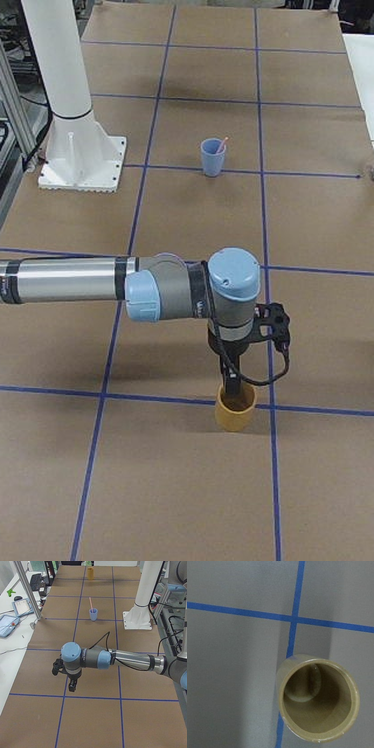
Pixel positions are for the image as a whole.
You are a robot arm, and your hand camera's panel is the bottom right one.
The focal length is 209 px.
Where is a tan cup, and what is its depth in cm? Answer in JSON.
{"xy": [318, 698], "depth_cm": 31.6}
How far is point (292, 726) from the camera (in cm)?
20.5
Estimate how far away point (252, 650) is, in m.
0.336
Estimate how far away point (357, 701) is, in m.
0.208
